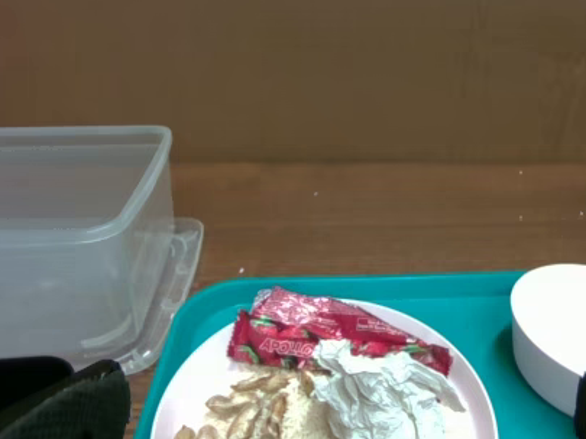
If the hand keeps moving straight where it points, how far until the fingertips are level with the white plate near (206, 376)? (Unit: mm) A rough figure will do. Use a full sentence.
Measured along the approach axis, the fingertips are short of the white plate near (206, 376) by 149 millimetres.
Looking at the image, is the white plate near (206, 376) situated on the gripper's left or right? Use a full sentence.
To center on the white plate near (206, 376), the arm must translate left.
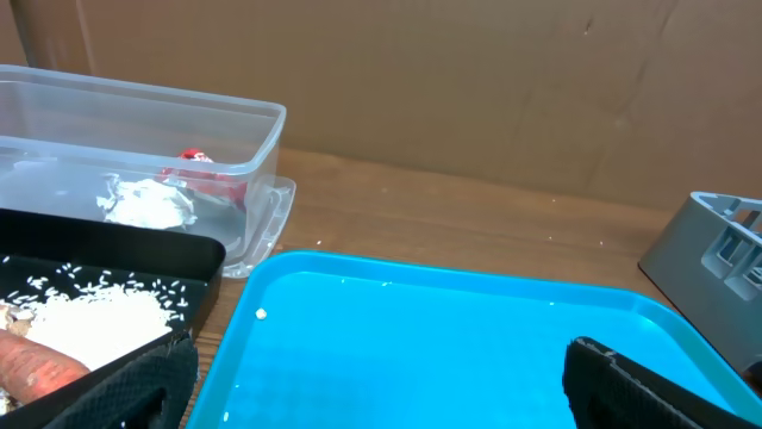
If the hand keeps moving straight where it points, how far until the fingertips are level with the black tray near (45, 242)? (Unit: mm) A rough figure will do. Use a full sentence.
Measured along the approach axis, the fingertips are short of the black tray near (45, 242) by 201 millimetres.
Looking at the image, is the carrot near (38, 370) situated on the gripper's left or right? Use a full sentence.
To center on the carrot near (38, 370), the arm must translate left.
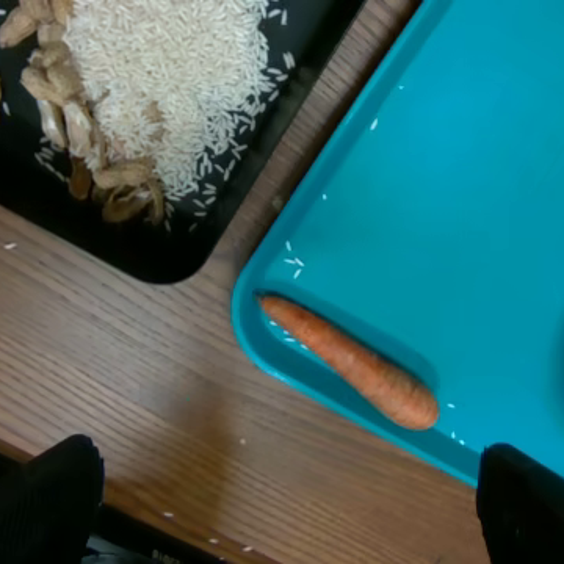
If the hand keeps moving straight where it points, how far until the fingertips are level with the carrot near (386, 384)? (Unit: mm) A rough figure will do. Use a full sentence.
Measured along the approach axis, the fingertips are short of the carrot near (386, 384) by 163 millimetres.
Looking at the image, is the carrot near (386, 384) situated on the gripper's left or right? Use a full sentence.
To center on the carrot near (386, 384), the arm must translate right.
